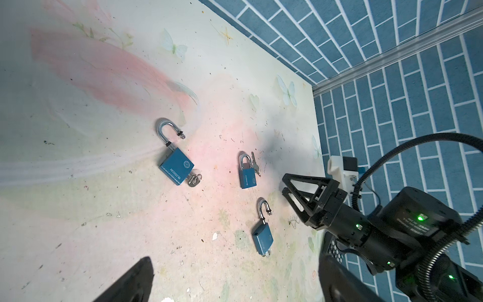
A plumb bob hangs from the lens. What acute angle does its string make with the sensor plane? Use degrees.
43
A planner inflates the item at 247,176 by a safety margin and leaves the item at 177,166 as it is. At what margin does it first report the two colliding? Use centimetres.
11
